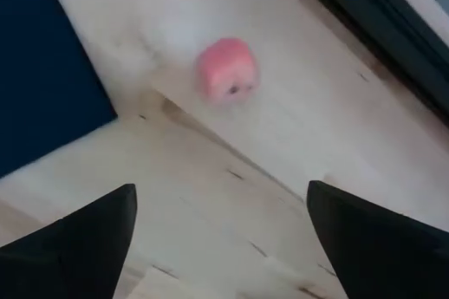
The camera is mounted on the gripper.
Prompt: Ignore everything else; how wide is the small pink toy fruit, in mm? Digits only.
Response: 28

